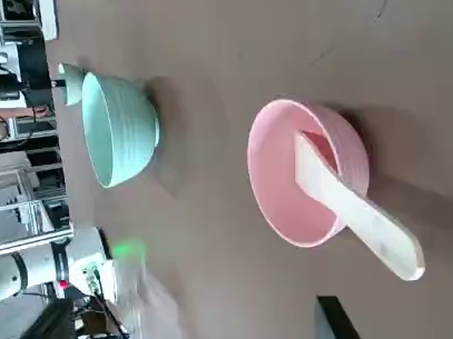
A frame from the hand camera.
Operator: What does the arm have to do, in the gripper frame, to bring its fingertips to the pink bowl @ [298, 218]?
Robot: Move the gripper 7.5 cm right, 3.2 cm down and 21.9 cm forward.
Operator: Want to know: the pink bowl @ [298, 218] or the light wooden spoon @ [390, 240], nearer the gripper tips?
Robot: Looks like the light wooden spoon.
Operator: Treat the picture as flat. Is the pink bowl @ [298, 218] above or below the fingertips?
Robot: In the picture, the pink bowl @ [298, 218] is above the fingertips.
